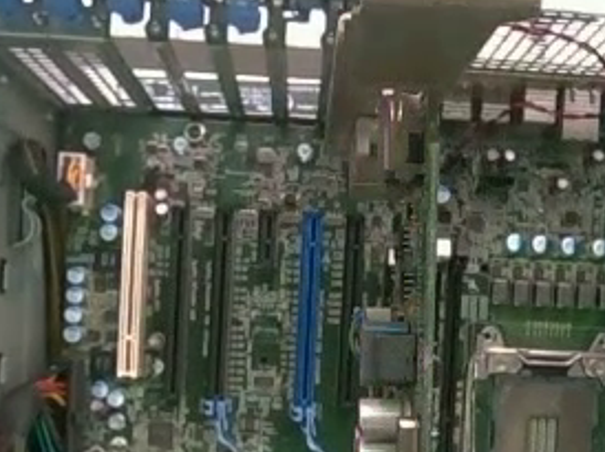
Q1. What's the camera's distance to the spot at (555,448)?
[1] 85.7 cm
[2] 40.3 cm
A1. 2

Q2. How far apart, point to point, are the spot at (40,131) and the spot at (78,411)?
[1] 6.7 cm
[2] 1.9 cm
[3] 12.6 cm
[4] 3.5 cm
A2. 3

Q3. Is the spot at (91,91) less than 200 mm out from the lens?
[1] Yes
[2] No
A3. 2

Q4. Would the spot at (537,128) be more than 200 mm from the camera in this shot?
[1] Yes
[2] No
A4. 1

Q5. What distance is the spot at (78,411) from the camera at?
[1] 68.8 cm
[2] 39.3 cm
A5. 2

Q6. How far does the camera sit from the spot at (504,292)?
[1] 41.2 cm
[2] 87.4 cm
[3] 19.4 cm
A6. 1

